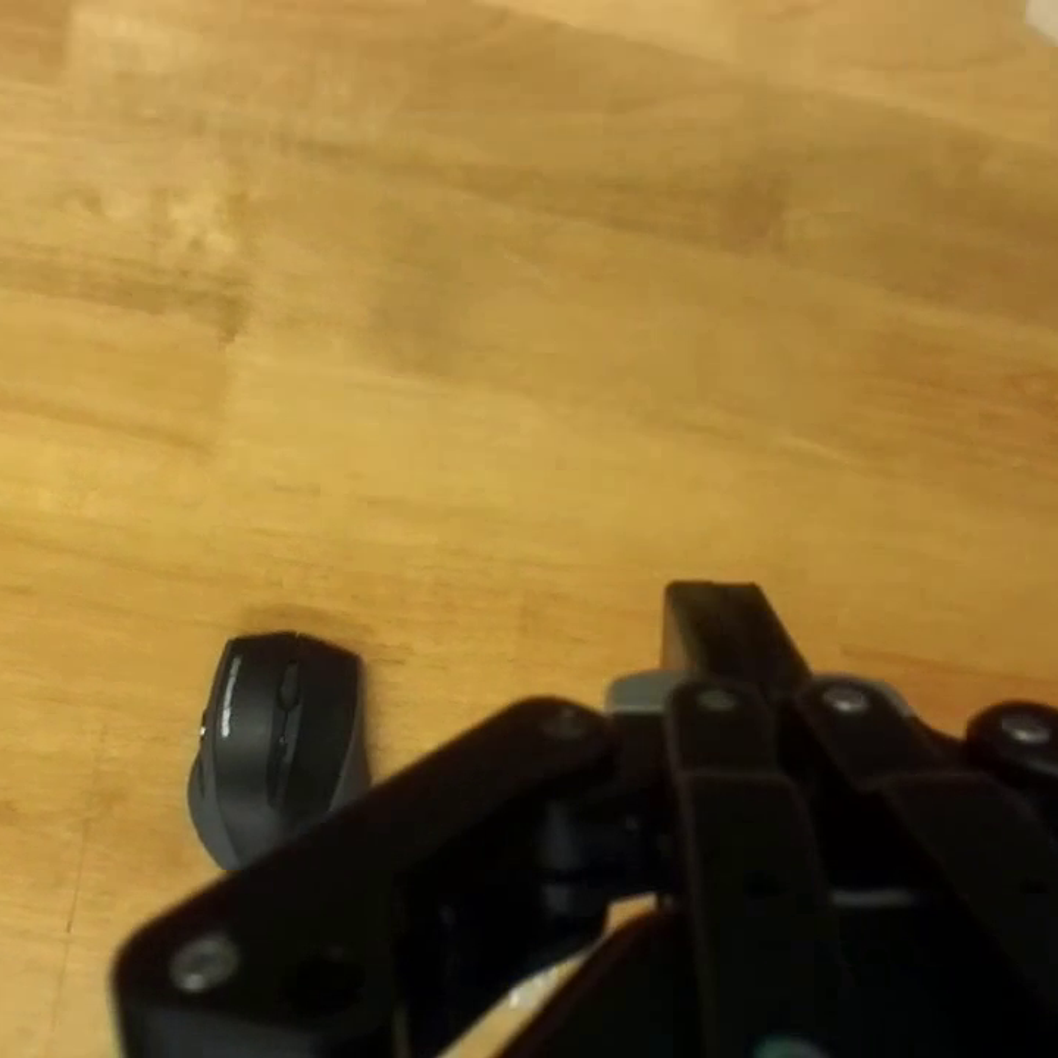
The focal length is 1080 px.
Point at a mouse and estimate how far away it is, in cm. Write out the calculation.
Pixel: (282, 769)
Opposite edges: (197, 754), (364, 743)
Apparent span = sqrt((364 - 197)**2 + (754 - 743)**2) = 167 px
Actual span ~ 6.2 cm
Distance = focal length * actual span / apparent span = 1080 * 6.2 / 167 = 40.1 cm
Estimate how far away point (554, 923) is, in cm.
12.2
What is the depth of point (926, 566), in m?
0.479
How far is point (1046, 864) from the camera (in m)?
0.091
